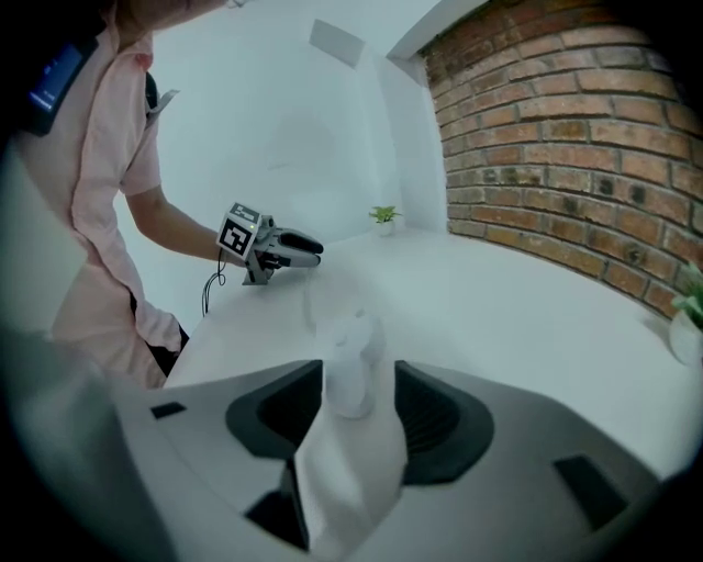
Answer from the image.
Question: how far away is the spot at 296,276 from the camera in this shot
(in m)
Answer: 0.356 meters

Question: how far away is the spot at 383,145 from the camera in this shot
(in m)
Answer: 0.480 meters

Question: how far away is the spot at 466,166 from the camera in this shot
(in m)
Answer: 0.419 meters

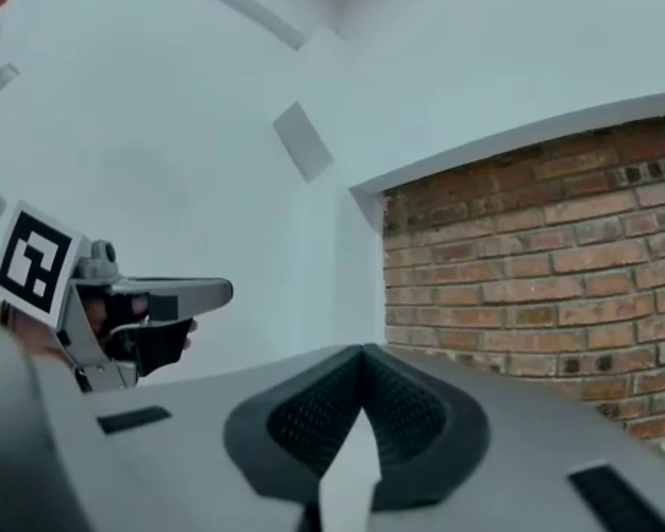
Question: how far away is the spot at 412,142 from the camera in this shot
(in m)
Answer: 0.478 meters

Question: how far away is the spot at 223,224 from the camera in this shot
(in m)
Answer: 0.539 meters

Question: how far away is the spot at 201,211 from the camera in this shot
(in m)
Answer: 0.503 meters

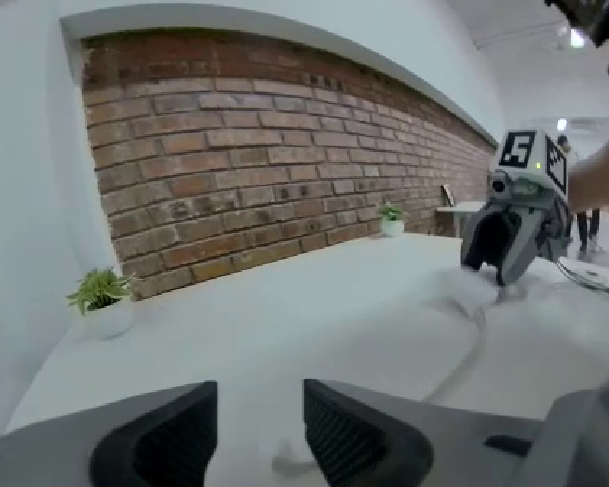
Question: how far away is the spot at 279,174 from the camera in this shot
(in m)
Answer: 0.675 meters

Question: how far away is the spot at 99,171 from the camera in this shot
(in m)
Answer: 0.376 meters

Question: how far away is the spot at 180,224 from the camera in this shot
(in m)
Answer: 0.504 meters

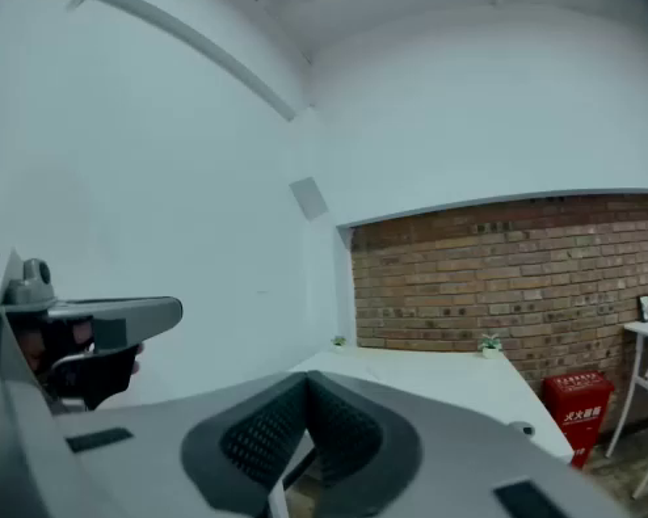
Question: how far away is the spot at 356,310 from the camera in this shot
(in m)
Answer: 1.148 meters

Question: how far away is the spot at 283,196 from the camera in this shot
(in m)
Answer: 0.997 meters

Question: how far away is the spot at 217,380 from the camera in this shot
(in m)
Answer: 0.517 meters

